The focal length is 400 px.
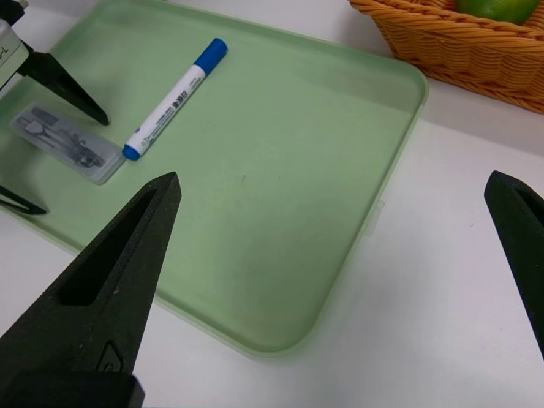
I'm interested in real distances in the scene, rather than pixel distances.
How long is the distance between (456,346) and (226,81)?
294 mm

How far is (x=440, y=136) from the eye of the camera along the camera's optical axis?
0.312 meters

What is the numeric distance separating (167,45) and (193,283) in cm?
26.2

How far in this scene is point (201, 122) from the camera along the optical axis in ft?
1.187

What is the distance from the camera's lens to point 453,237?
0.273m

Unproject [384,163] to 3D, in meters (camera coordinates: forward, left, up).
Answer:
(0.309, -0.089, 0.032)

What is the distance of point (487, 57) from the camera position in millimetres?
272

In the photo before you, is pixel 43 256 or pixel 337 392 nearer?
pixel 337 392

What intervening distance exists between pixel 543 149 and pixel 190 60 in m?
0.326

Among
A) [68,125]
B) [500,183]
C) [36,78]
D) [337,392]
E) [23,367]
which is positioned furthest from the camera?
[68,125]

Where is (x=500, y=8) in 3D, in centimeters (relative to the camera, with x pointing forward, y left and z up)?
(28.6, -17.2, 14.8)

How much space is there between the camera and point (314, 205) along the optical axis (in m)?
0.303

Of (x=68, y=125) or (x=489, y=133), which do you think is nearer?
(x=489, y=133)

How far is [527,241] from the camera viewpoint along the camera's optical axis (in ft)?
0.302

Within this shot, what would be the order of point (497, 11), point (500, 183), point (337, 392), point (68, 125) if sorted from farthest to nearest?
point (68, 125) > point (497, 11) > point (337, 392) > point (500, 183)

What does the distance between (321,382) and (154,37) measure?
0.374m

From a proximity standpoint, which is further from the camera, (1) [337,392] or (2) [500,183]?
(1) [337,392]

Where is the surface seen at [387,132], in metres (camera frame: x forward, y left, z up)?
(0.321, -0.095, 0.059)

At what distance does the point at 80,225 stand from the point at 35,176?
0.254ft

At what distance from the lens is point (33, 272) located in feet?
1.062

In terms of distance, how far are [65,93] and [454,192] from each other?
32.5 cm

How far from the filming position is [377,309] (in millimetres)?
260

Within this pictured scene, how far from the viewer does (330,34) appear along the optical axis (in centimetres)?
38.8
